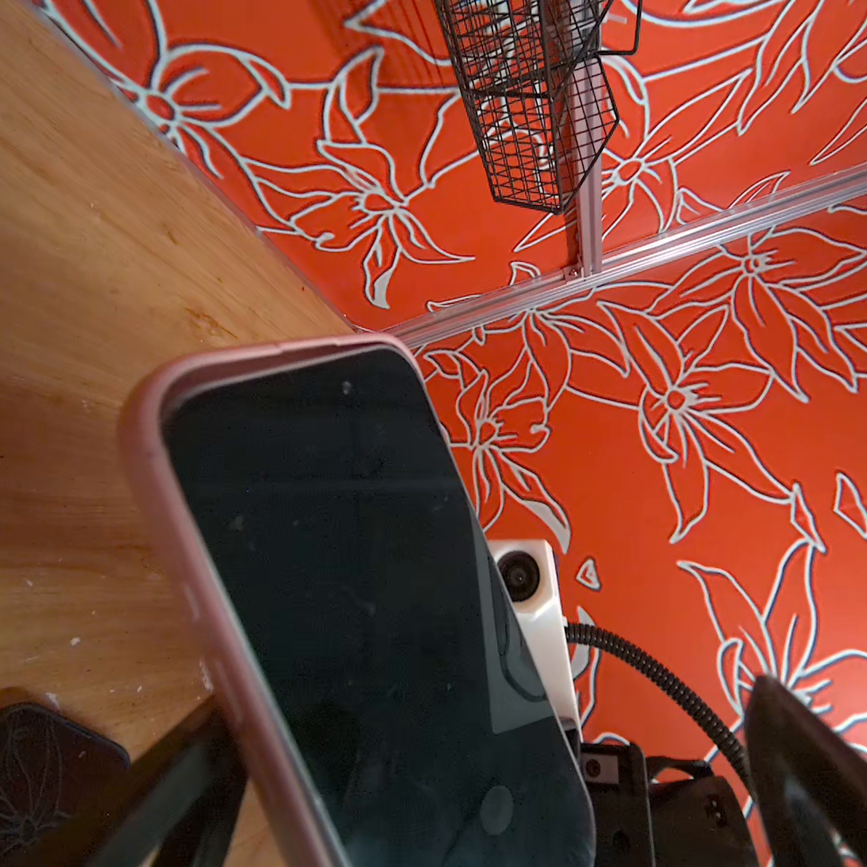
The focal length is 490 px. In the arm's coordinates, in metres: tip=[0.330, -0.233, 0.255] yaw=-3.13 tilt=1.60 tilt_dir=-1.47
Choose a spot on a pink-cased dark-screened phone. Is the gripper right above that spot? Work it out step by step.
Pink-cased dark-screened phone: pixel (357, 577)
Spot straight below the gripper: (418, 728)
Gap right in the image ≈ -0.029 m
Gap up in the image ≈ 0.009 m
Image right, in the arm's axes = (cos(yaw), sin(yaw)) = (cos(-3.13), sin(-3.13)) = (-1.000, -0.012)
Image up, in the arm's axes = (-sin(yaw), cos(yaw)) = (0.012, -1.000)
Move = gap right * image right + gap up * image up = -0.029 * (-1.000, -0.012) + 0.009 * (0.012, -1.000) = (0.029, -0.009) m
New position = tip + move = (0.330, -0.233) + (0.029, -0.009) = (0.359, -0.242) m
Distance to move = sqrt(0.029^2 + (-0.009)^2) = 0.030 m
Lined up (within 0.02 m)? 0.030 >= 0.02, so no
